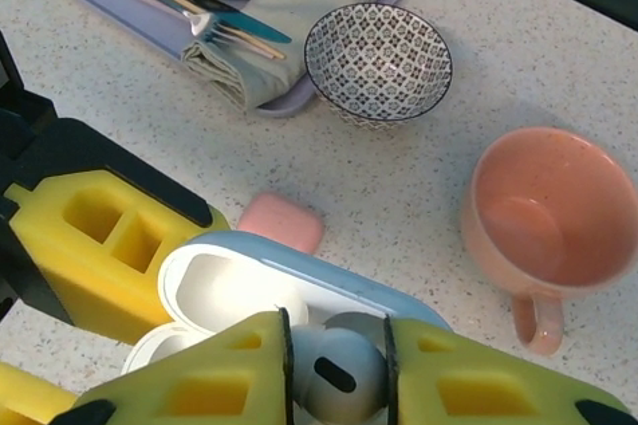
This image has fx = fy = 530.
<question>How far ahead, along the approach direction, is the open case at (232,286) from the gripper fingers, in cm? Number only.</question>
<answer>0.7</answer>
<question>What's the left-right separation from the fingertips to the pink case at (280,220), in cm? Number only. Use signs: + is right.</question>
<answer>-4.2</answer>
<question>Which is closer, the mug at (554,227) or the white earbud at (339,376), to the gripper fingertips?</question>
<answer>white earbud</answer>
<question>You're trying to reach the bowl at (379,63). Move left or right?</question>
<answer>right</answer>
<question>Tell me how much farther the gripper must advance to line up with the bowl at (379,63). Measure in cm. Number only.</question>
<answer>38.5</answer>
